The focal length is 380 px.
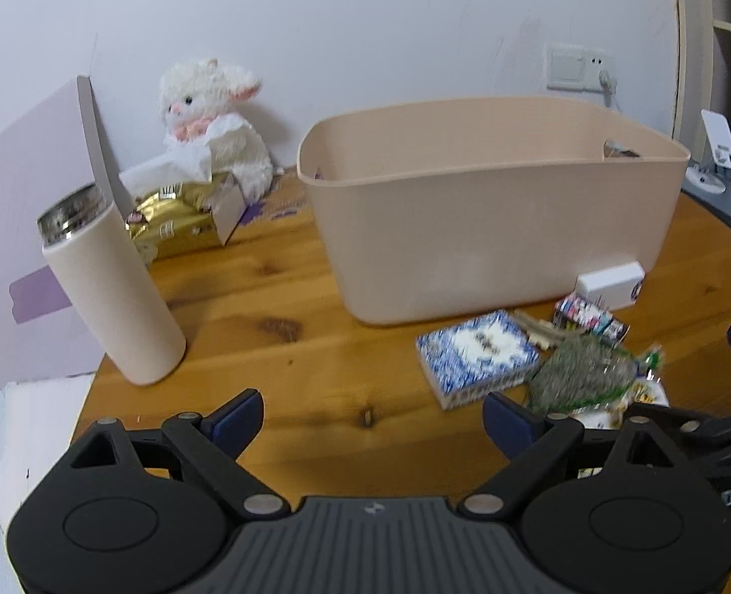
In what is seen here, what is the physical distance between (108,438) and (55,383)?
87.0cm

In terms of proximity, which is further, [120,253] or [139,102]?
[139,102]

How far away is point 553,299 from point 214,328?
0.28 meters

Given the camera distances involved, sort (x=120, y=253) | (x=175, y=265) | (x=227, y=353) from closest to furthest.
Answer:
(x=120, y=253) → (x=227, y=353) → (x=175, y=265)

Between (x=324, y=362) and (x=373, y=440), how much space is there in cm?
7.2

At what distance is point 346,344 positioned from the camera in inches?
10.45

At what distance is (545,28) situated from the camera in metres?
0.48

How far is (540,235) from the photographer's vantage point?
0.21 m

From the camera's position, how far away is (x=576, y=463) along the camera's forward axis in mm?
82

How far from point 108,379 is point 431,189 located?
304 millimetres

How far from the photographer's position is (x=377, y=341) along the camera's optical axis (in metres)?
0.26

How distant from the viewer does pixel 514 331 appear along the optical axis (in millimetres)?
218

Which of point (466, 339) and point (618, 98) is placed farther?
point (618, 98)

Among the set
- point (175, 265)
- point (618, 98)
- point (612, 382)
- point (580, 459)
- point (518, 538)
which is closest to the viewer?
point (518, 538)

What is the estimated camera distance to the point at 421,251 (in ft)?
0.71

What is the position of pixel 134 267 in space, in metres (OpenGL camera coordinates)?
(-0.162, 0.021, -0.227)

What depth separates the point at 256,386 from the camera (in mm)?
247

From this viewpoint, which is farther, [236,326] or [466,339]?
[236,326]

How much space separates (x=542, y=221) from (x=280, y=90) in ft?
1.60

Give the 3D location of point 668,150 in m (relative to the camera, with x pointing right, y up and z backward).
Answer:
(0.245, 0.122, -0.214)

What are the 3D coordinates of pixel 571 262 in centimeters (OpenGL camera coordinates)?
(13.9, 2.4, -22.7)

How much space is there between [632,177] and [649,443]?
18.3cm

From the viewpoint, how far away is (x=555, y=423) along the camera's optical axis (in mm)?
93
